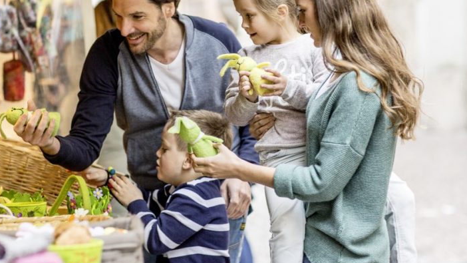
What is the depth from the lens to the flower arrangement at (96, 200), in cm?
316.0
